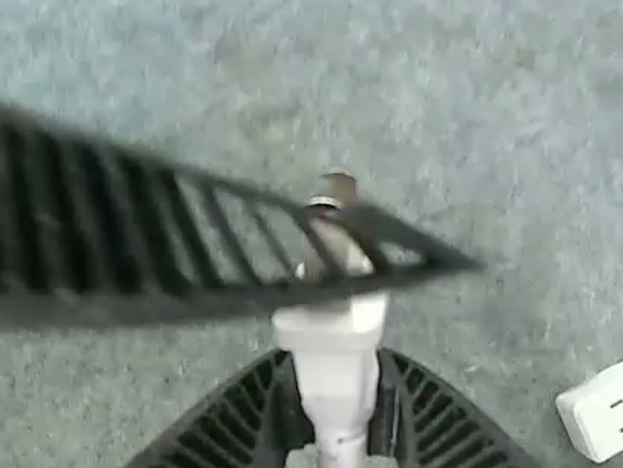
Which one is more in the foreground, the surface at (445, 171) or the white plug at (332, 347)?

The white plug at (332, 347)

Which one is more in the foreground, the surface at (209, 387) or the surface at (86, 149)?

The surface at (86, 149)

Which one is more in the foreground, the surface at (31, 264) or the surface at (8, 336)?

The surface at (31, 264)

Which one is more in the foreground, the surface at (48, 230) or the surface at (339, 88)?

The surface at (48, 230)

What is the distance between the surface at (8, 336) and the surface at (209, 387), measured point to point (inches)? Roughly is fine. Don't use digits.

Three inches

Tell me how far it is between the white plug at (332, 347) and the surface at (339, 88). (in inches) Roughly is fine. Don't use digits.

Nine inches

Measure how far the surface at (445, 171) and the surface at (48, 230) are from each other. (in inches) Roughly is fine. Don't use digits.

Eleven inches

